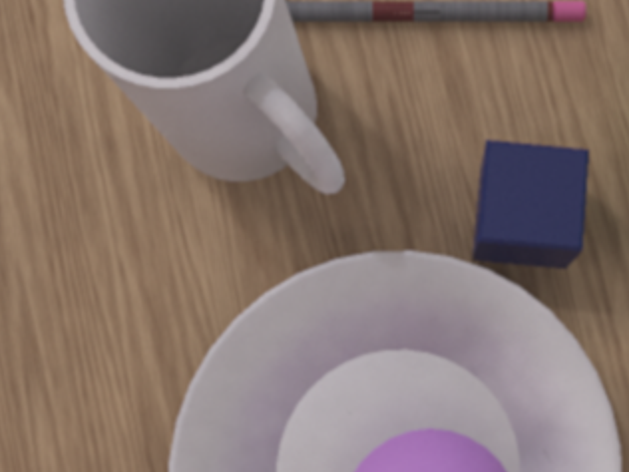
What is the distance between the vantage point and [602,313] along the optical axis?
13.50 inches

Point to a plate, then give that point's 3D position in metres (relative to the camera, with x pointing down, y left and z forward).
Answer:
[361,389], at (0.064, -0.020, 0.346)

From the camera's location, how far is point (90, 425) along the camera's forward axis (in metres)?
0.36

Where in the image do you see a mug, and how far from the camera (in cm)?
(190, 16), 36.3 cm

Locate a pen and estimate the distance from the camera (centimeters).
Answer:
(434, 10), 37.4 centimeters

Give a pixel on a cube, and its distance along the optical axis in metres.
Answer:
(530,204), 0.317 metres

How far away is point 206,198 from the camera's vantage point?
377mm

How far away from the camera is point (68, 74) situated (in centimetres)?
39.7

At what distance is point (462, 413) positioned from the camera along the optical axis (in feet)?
1.11
